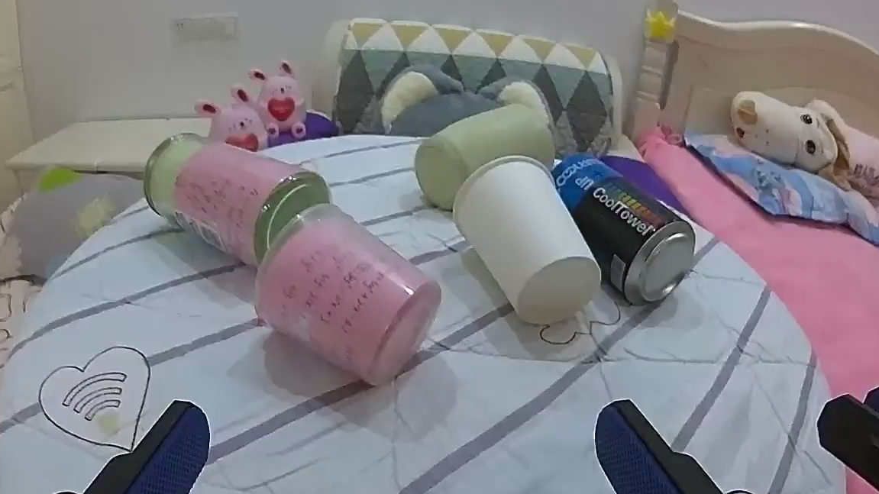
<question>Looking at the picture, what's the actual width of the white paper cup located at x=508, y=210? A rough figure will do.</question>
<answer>Looks like 6 cm.</answer>
